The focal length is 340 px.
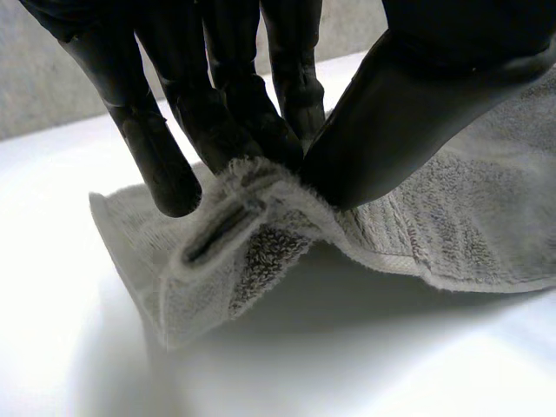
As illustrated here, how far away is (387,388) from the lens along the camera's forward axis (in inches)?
7.86

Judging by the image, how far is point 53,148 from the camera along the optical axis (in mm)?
547

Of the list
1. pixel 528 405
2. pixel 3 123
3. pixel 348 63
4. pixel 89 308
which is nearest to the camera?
pixel 528 405

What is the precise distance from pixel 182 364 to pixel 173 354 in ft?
0.03

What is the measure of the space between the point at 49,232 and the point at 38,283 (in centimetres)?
8.0

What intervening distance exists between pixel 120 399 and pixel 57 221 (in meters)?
0.24

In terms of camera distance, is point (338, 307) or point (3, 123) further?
point (3, 123)

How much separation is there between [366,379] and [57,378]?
0.641ft

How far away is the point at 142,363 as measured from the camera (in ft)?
0.73

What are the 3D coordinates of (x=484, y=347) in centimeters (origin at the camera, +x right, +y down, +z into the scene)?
(13.1, 8.7, 21.5)

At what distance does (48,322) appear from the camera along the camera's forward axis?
0.824ft

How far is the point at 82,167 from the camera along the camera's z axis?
478 millimetres

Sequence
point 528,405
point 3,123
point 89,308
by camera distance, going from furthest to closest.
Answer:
point 3,123 > point 89,308 > point 528,405

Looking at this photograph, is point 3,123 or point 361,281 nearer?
point 361,281

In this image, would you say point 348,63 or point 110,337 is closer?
point 110,337

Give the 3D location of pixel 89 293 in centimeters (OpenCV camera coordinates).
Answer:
(-15.2, 6.6, 27.3)

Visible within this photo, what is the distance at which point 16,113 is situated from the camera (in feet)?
1.97

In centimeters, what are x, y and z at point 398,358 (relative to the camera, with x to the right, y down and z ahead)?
(7.5, 9.3, 21.4)

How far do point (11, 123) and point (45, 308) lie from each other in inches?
20.01

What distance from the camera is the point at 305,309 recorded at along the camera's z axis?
0.25m

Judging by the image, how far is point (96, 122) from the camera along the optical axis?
25.34 inches

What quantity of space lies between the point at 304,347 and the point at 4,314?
23.0cm

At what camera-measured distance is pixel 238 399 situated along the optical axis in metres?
0.20
